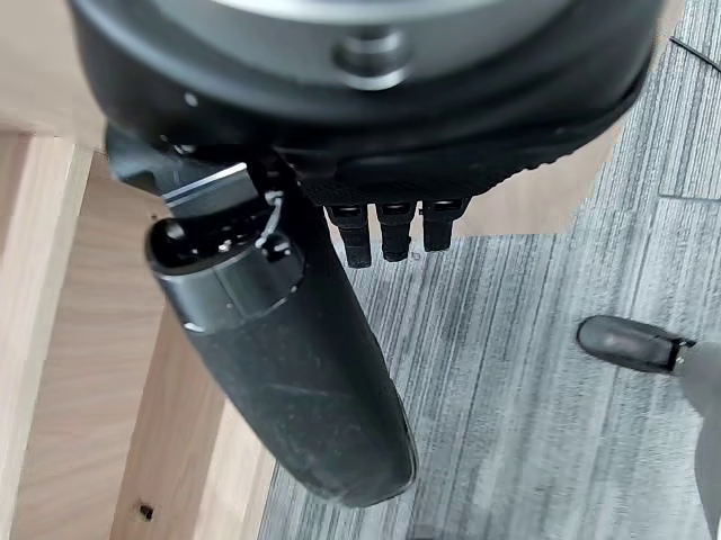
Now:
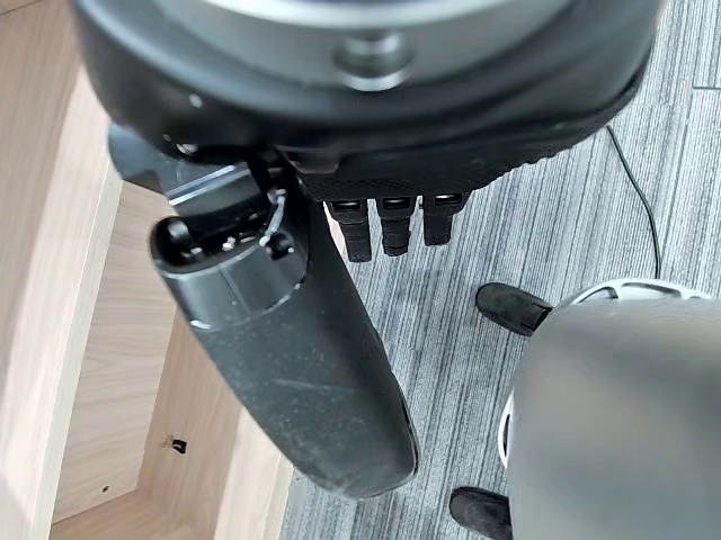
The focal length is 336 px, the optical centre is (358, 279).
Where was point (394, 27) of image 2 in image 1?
moved
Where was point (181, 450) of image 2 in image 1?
[148, 516]
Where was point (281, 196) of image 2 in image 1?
on the gripper
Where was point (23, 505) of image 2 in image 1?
out of view
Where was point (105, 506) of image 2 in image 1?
out of view
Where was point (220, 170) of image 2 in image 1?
moved
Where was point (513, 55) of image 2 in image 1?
on the gripper
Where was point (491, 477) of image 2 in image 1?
out of view
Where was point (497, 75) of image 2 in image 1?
on the gripper
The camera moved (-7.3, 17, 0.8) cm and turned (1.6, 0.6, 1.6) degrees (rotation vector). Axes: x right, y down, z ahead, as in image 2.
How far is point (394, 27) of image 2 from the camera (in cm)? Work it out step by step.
Same point in image 1: it moved, so can't triangulate
Estimated depth ≈ 4.2 cm
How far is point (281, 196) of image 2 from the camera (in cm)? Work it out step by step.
Same point in image 1: it moves with the camera, so can't triangulate
Estimated depth ≈ 6.5 cm
